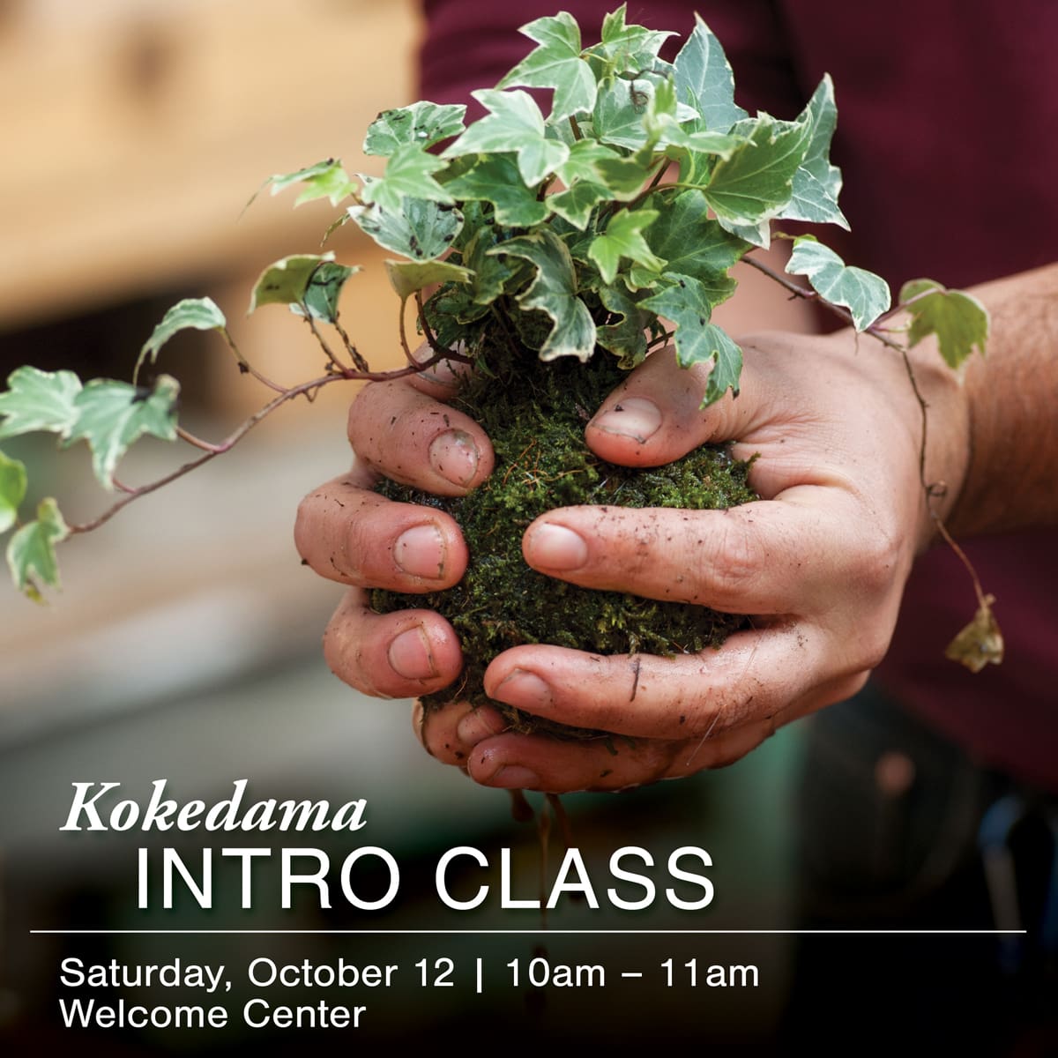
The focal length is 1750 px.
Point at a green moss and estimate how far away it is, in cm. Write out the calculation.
Position in the image: (536, 488)
Opposite edges: (536, 726), (575, 361)
Apparent size = sqrt((575 - 536)^2 + (726 - 361)^2) = 367 px
True size: about 9.9 cm
Distance from the camera = focal length * true size / apparent size = 1750 * 9.9 / 367 = 47.2 cm
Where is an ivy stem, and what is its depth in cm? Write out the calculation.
Position in the image: (249, 424)
Opposite edges: (69, 525), (469, 358)
Apparent size = sqrt((469 - 69)^2 + (525 - 358)^2) = 433 px
True size: about 10.7 cm
Distance from the camera = focal length * true size / apparent size = 1750 * 10.7 / 433 = 43.2 cm
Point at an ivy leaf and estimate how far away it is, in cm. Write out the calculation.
Position in the image: (818, 165)
Opposite edges: (815, 222), (826, 74)
Apparent size = sqrt((826 - 815)^2 + (222 - 74)^2) = 148 px
True size: about 4.0 cm
Distance from the camera = focal length * true size / apparent size = 1750 * 4.0 / 148 = 47.3 cm
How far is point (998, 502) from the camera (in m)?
0.603
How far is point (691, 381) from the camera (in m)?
0.472
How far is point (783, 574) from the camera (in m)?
0.470
